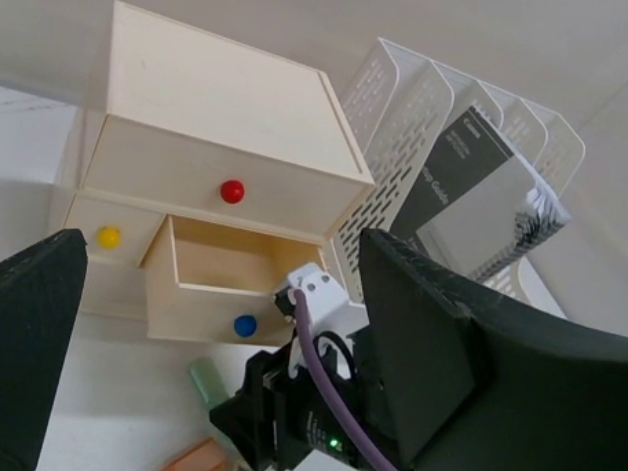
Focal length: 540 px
the yellow knob L-R distance from jaws: 10 cm to the left
lateral correction for the drawer at pixel (92,215): 11 cm to the left
